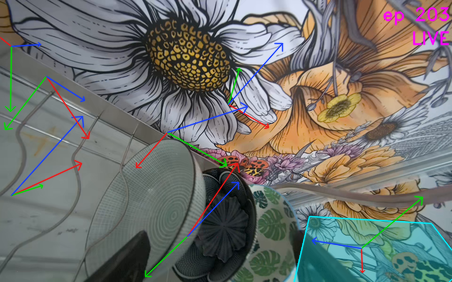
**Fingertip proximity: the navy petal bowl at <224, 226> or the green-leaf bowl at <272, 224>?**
Given the navy petal bowl at <224, 226> and the green-leaf bowl at <272, 224>, the closer one to the gripper is the navy petal bowl.

